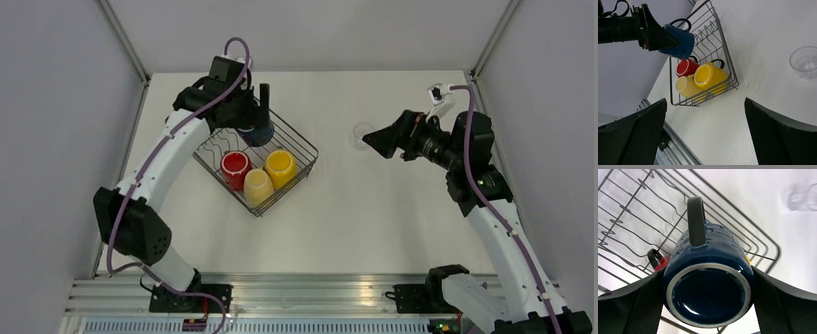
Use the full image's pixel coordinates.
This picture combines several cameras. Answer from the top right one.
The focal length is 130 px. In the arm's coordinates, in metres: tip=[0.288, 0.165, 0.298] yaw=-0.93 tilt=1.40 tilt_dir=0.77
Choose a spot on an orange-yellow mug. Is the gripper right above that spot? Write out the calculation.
Orange-yellow mug: pixel (709, 77)
Where the gripper would land: (772, 131)
Error right in the image ≈ -0.120 m
Error up in the image ≈ 0.155 m
Image right, in the arm's axes = (cos(yaw), sin(yaw)) = (cos(-0.93), sin(-0.93)) = (0.598, -0.802)
Image up, in the arm's axes = (-sin(yaw), cos(yaw)) = (0.802, 0.598)
Move = error right × image right + error up × image up = -0.120 × (0.598, -0.802) + 0.155 × (0.802, 0.598) = (0.053, 0.189) m
Target = tip + move = (0.288, 0.165) + (0.053, 0.189) = (0.341, 0.354) m
Length of the move = √(0.053² + 0.189²) = 0.196 m
Lined up (within 0.02 m)? 0.196 ≥ 0.02, so no
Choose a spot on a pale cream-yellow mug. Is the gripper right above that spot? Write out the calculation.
Pale cream-yellow mug: pixel (687, 88)
Where the gripper would land: (772, 131)
Error right in the image ≈ -0.205 m
Error up in the image ≈ 0.142 m
Image right, in the arm's axes = (cos(yaw), sin(yaw)) = (cos(-0.93), sin(-0.93)) = (0.598, -0.802)
Image up, in the arm's axes = (-sin(yaw), cos(yaw)) = (0.802, 0.598)
Move = error right × image right + error up × image up = -0.205 × (0.598, -0.802) + 0.142 × (0.802, 0.598) = (-0.009, 0.249) m
Target = tip + move = (0.288, 0.165) + (-0.009, 0.249) = (0.279, 0.414) m
Length of the move = √((-0.009)² + 0.249²) = 0.249 m
Lined up (within 0.02 m)? 0.249 ≥ 0.02, so no
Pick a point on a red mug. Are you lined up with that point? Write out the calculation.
Red mug: pixel (686, 67)
Where the gripper would land: (772, 131)
Error right in the image ≈ -0.222 m
Error up in the image ≈ 0.234 m
Image right, in the arm's axes = (cos(yaw), sin(yaw)) = (cos(-0.93), sin(-0.93)) = (0.598, -0.802)
Image up, in the arm's axes = (-sin(yaw), cos(yaw)) = (0.802, 0.598)
Move = error right × image right + error up × image up = -0.222 × (0.598, -0.802) + 0.234 × (0.802, 0.598) = (0.055, 0.318) m
Target = tip + move = (0.288, 0.165) + (0.055, 0.318) = (0.343, 0.483) m
Length of the move = √(0.055² + 0.318²) = 0.323 m
Lined up (within 0.02 m)? 0.323 ≥ 0.02, so no
